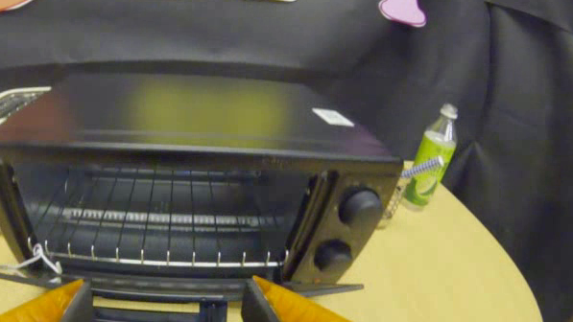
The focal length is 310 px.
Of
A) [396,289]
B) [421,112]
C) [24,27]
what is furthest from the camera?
[421,112]

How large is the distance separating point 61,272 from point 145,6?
1.821 feet

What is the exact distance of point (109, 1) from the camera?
466 millimetres

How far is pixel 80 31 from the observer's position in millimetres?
461

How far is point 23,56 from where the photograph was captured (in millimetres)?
425

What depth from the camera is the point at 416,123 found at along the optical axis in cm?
83.3

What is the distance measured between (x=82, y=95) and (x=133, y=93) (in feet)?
0.162

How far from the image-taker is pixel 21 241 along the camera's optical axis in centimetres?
18.6

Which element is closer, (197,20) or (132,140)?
(132,140)

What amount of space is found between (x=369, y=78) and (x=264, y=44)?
27.3 centimetres

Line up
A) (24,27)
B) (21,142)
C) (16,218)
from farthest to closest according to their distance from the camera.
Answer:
(24,27), (16,218), (21,142)

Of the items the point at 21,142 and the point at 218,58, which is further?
the point at 218,58

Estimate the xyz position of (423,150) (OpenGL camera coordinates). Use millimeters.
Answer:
(228, 20, -477)

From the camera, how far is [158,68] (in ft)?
1.774

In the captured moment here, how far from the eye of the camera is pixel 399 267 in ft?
1.214

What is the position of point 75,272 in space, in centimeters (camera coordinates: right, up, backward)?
(-17.7, -11.5, -21.3)

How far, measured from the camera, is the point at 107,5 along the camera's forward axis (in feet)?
1.530

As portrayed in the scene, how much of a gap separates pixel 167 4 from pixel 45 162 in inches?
20.14

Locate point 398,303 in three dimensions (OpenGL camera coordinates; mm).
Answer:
(147, -177, -316)

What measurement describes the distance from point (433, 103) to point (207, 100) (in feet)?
2.525

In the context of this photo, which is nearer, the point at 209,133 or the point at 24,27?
the point at 209,133

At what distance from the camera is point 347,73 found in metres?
0.698

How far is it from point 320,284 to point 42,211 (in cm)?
27.6
